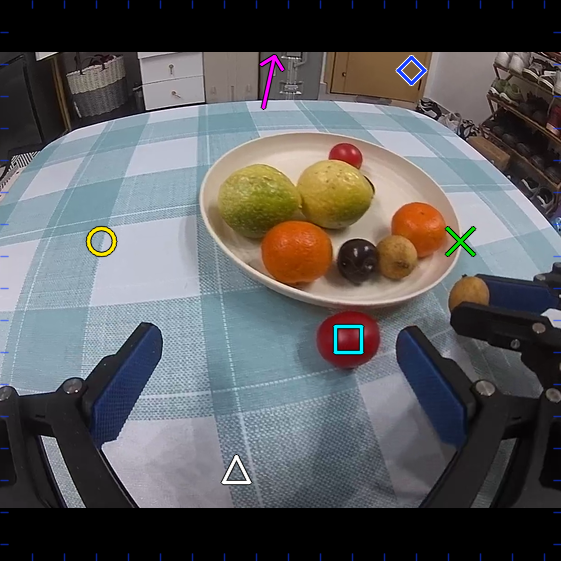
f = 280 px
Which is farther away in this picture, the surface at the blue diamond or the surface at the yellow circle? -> The surface at the blue diamond.
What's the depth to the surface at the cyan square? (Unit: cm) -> 15.2 centimetres.
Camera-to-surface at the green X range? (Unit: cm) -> 19.9 centimetres.
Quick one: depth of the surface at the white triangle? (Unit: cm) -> 13.1 centimetres.
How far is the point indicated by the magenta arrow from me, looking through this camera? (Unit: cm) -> 132.8 centimetres.
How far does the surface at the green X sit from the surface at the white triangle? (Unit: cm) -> 22.8 centimetres.
